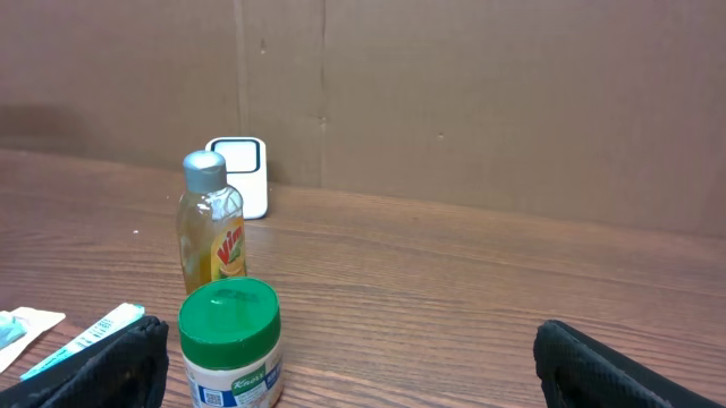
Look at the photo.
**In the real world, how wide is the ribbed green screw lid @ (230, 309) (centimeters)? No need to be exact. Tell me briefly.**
Something like 6 cm.

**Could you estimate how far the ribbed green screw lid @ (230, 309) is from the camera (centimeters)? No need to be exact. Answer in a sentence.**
I'd estimate 25 cm.

